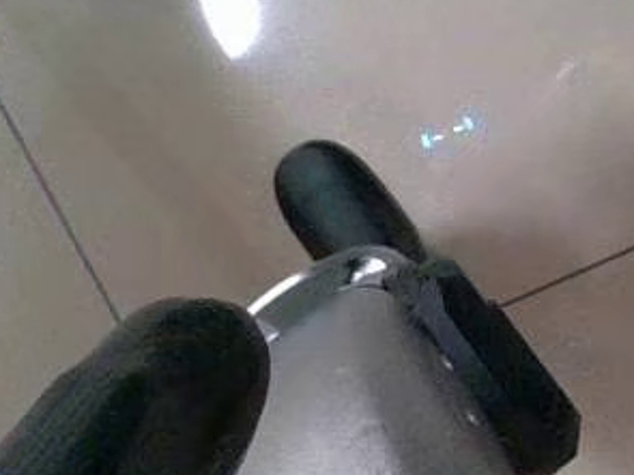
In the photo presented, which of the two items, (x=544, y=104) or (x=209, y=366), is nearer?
(x=209, y=366)

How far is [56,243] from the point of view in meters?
0.66

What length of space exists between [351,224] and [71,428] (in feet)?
1.74

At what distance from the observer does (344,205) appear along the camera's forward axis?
604mm

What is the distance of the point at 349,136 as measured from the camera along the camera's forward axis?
2.045 ft

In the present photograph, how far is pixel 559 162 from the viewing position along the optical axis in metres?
0.61

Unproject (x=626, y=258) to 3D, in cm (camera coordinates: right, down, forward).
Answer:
(22.5, 1.6, 61.5)

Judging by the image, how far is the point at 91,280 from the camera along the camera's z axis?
66.7cm

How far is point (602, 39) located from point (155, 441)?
575mm

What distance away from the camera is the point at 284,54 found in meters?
0.62

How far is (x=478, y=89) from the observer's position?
0.61 meters

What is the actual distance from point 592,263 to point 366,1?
245 millimetres

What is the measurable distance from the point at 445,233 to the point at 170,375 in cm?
55.1

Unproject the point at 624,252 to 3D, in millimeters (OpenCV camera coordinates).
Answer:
(223, 11, 615)

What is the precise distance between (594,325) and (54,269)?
0.39 metres

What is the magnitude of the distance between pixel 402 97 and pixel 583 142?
0.432 ft

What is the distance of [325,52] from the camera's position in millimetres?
617

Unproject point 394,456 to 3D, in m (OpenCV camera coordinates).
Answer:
(0.014, 0.039, 0.153)

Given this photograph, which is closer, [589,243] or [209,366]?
[209,366]

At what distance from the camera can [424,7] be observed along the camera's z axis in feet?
1.98
